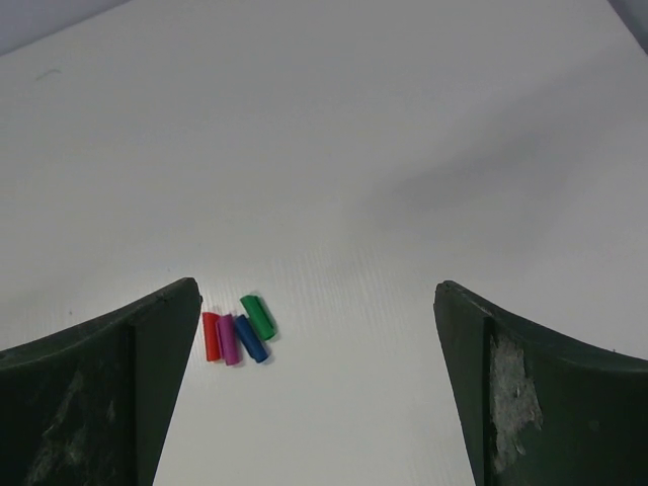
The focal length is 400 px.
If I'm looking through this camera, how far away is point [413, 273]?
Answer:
32.2 centimeters.
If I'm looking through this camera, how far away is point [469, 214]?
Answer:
32.7 centimeters.
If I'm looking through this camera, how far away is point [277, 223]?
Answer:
36.3 centimeters.
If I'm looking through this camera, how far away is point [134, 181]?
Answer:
41.4 centimeters.
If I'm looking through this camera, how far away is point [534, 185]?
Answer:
32.2 centimeters.
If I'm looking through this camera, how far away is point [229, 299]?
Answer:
35.0 centimeters.
